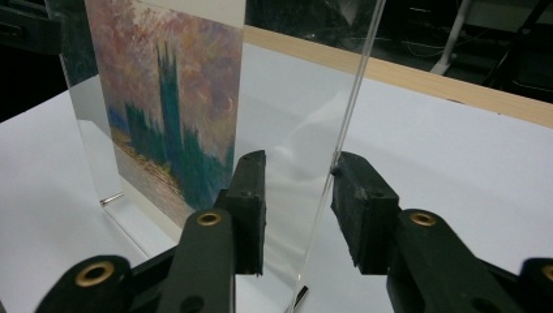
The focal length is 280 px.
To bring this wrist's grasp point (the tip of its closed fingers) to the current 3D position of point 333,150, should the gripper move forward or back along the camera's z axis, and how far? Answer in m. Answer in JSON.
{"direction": "back", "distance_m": 0.026}

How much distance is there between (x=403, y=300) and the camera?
2.58 inches

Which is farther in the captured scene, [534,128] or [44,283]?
[534,128]

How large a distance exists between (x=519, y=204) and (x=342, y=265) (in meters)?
0.194

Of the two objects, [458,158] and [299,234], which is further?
[458,158]

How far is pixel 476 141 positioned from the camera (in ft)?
1.125

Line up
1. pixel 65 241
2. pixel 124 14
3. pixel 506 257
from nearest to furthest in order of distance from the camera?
pixel 124 14 → pixel 506 257 → pixel 65 241

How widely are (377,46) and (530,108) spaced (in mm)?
1515

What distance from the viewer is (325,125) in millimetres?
85

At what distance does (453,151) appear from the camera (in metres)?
0.336

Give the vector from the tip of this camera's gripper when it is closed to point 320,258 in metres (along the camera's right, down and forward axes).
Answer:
(0.032, 0.089, 0.150)

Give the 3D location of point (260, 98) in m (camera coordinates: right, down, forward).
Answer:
(-0.005, -0.019, 0.095)

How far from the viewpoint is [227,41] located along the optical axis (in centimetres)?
9.6

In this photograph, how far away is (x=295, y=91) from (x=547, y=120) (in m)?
0.476

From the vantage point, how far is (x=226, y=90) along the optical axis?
4.14 inches

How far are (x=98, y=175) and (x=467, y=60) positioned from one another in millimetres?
1865

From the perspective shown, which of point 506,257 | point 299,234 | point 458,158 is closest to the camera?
point 299,234

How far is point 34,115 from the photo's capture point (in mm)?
451

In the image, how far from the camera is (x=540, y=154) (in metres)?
0.322

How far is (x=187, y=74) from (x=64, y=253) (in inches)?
10.64

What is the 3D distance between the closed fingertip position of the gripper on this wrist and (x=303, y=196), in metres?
0.017

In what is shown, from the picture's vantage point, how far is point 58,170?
0.364 meters

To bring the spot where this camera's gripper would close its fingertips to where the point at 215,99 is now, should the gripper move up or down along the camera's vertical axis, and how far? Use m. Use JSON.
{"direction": "up", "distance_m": 0.029}

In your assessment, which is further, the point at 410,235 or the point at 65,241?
the point at 65,241

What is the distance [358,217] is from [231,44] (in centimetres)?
6.8

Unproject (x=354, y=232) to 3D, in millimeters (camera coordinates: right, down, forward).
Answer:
(22, 22, 80)

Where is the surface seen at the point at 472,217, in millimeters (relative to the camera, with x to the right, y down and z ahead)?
(194, 60, 278)
